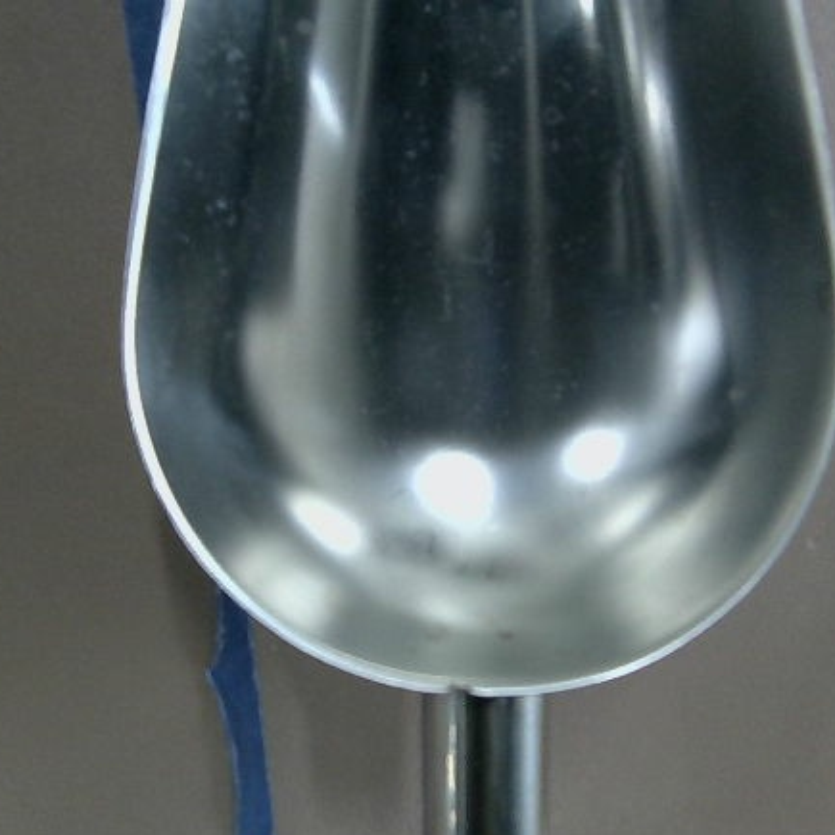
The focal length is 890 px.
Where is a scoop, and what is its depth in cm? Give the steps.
Position in the image: (488, 317)
Opposite edges: (144, 459), (826, 459)
Size in the image = 826 - 144 = 682 px
Physical size ≈ 10.9 cm
Depth = focal length * physical size / size in the image = 890 * 10.9 / 682 = 14.2 cm
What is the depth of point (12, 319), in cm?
16.0
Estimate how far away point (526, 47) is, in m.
0.143
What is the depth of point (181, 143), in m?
0.136
